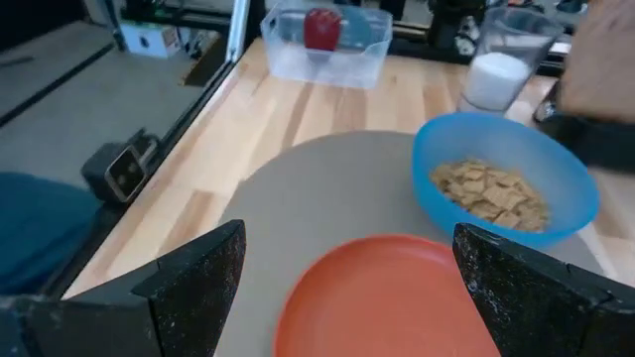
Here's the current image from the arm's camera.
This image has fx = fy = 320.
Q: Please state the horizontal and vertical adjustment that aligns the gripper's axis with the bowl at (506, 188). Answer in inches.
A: 7.1 to the right / 2.8 down
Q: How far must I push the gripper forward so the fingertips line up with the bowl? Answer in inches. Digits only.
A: 8.5
